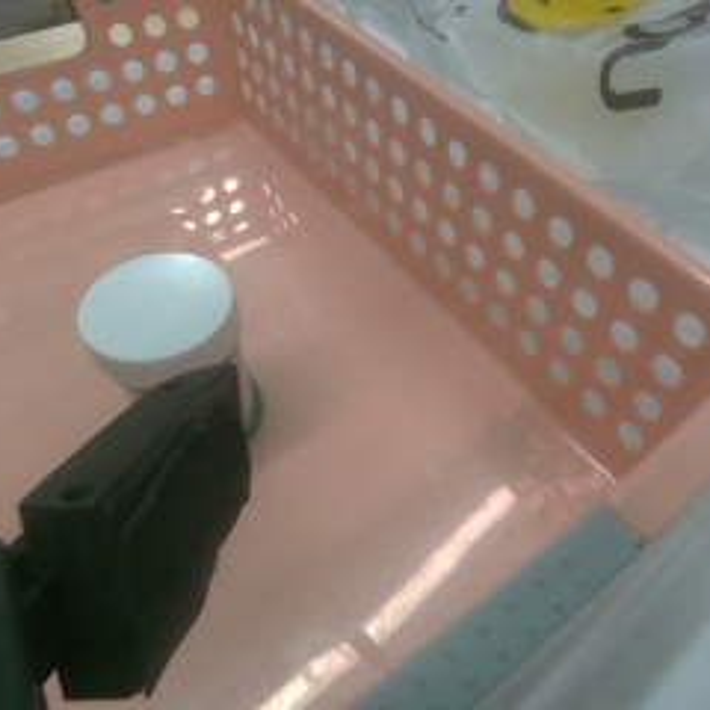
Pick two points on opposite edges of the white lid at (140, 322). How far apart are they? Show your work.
Physical size ~ 3.9 cm
Edge pixels: (83, 341), (232, 292)
Size in the image = sqrt((232 - 83)**2 + (341 - 292)**2) = 157 px
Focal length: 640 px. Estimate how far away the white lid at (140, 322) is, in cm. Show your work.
Depth = focal length * physical size / size in the image = 640 * 3.9 / 157 = 15.9 cm
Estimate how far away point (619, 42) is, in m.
0.366
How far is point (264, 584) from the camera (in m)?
0.185
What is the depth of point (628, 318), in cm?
17.4
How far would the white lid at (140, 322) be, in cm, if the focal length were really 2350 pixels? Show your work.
Depth = focal length * physical size / size in the image = 2350 * 3.9 / 157 = 58.4 cm
